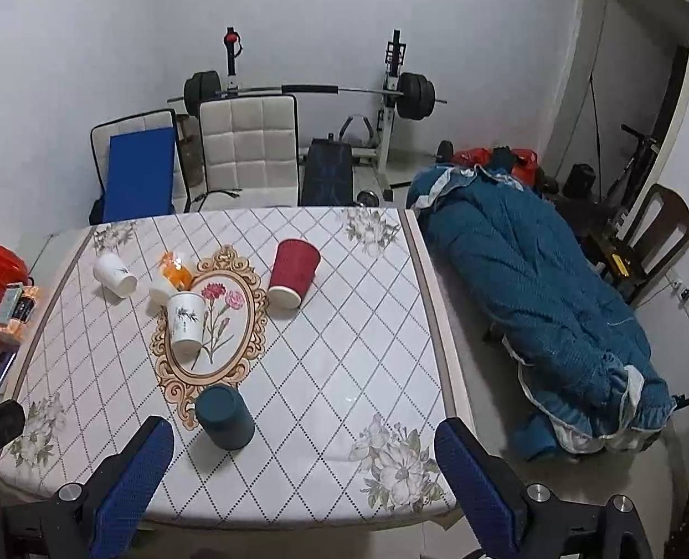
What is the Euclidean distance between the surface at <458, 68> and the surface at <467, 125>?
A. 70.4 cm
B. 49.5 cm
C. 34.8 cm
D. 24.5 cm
B

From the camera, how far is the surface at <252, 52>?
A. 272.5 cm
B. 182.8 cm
B

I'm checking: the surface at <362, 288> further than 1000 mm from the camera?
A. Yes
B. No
B

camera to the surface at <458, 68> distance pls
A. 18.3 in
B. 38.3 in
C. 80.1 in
C

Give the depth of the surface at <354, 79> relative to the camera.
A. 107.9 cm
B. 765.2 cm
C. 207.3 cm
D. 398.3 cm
C

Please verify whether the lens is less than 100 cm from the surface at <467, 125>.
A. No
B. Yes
A

